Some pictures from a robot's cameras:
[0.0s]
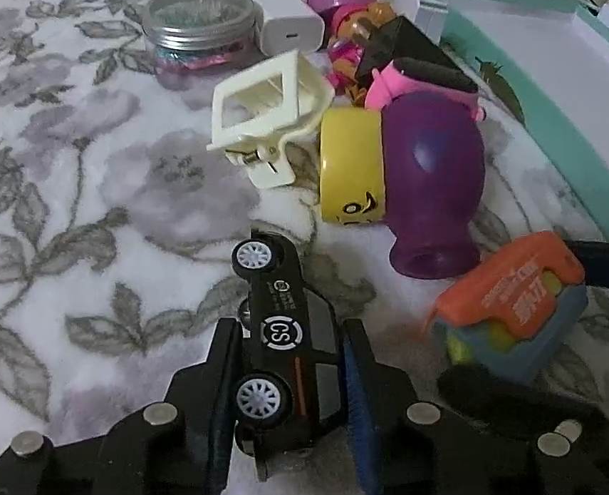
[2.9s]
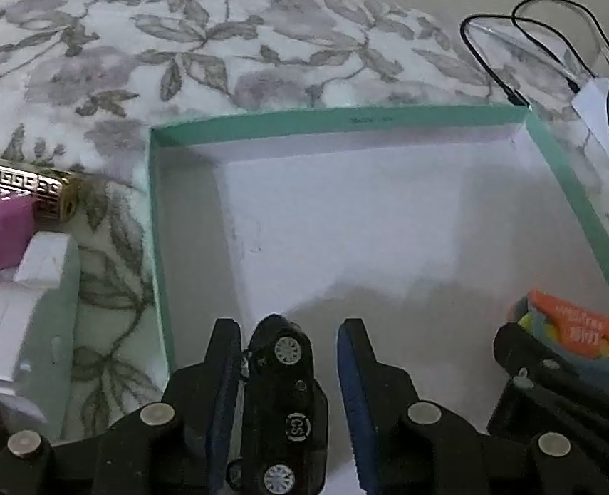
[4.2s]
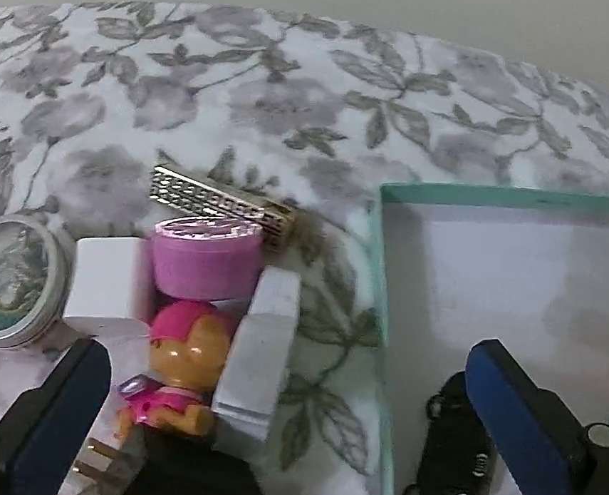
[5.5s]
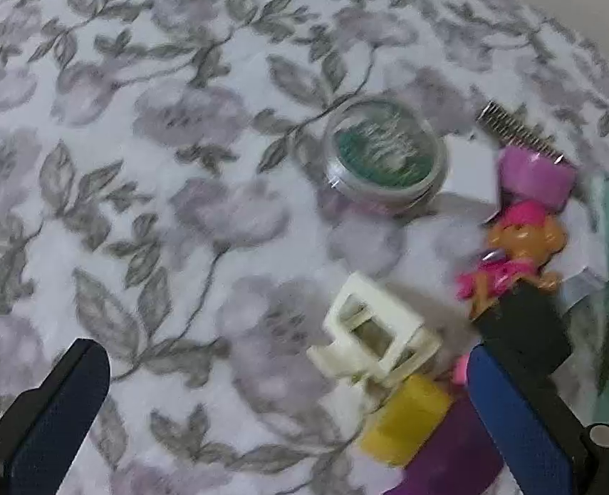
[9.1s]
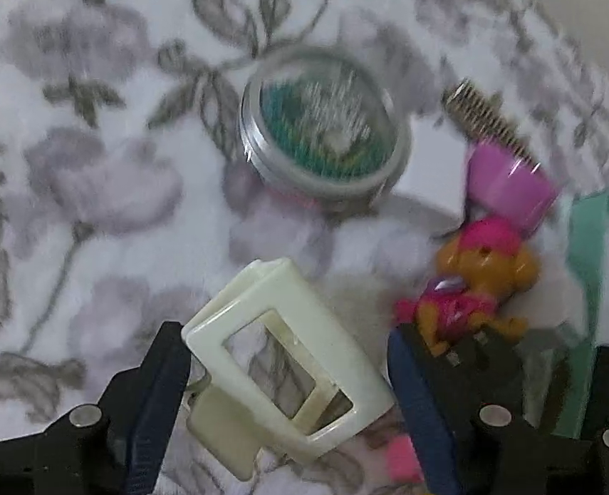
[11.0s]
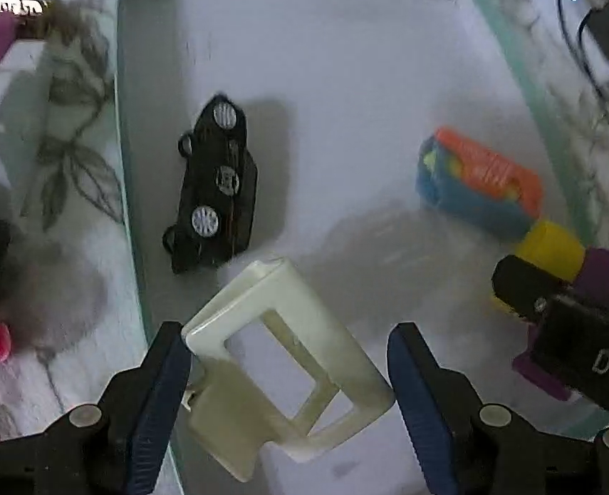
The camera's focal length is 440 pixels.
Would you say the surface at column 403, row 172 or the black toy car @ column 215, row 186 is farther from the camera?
The surface at column 403, row 172
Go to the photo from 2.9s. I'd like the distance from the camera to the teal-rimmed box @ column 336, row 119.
21.4 centimeters
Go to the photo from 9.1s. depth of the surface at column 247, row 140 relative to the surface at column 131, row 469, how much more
9.5 centimeters
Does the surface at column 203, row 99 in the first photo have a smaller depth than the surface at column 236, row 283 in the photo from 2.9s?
No
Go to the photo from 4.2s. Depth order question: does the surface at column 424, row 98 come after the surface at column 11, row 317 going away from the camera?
Yes
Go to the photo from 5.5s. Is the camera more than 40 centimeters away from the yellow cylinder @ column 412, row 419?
No
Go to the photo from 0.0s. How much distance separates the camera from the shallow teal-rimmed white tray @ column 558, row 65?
30.9 centimeters
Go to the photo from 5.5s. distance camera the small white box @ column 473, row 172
24.3 centimeters
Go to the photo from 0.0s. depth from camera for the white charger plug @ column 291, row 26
24.4 centimeters
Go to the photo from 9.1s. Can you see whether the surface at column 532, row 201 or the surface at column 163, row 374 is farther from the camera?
The surface at column 532, row 201
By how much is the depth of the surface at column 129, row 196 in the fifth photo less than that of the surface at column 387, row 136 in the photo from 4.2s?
10.6 centimeters
